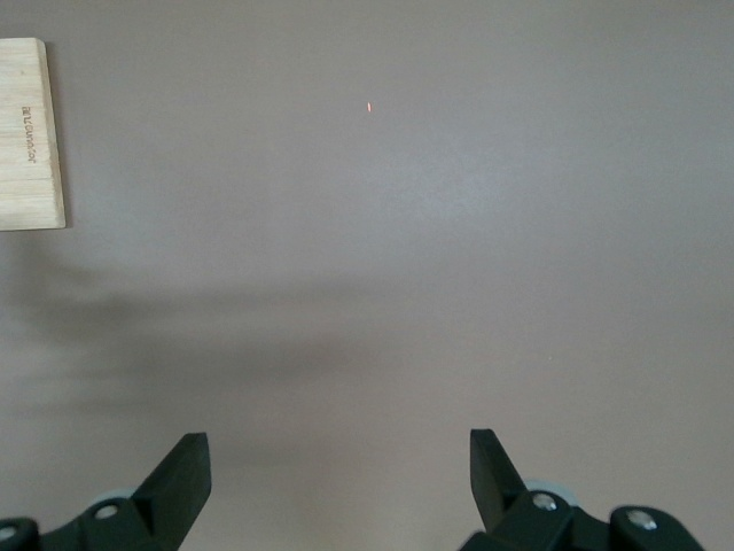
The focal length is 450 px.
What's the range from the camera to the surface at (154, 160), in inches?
22.9 inches.
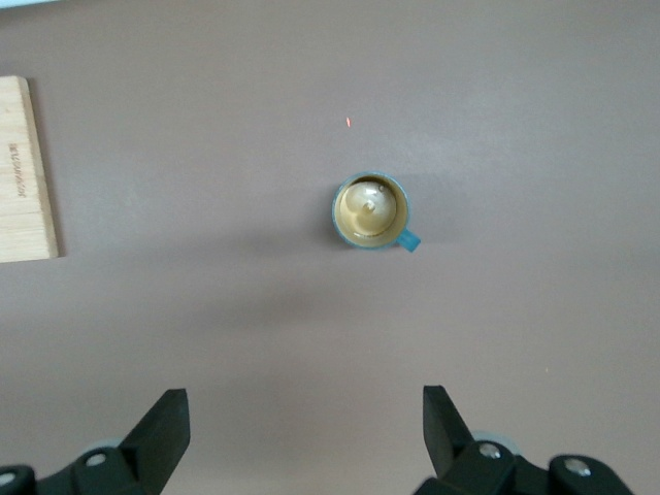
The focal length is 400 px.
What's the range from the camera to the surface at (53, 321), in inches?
22.2 inches.
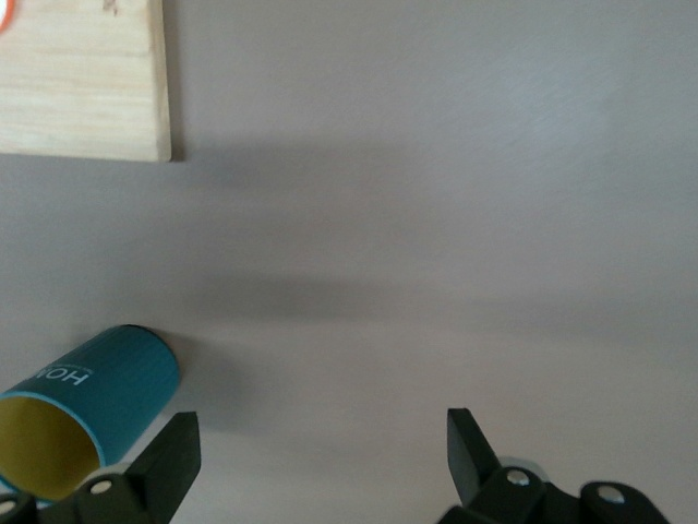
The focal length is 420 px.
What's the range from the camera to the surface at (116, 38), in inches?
9.7 inches.
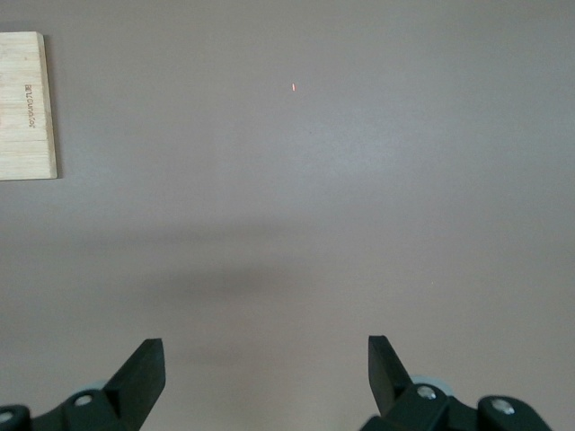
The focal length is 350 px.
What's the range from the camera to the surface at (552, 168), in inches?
23.0 inches.
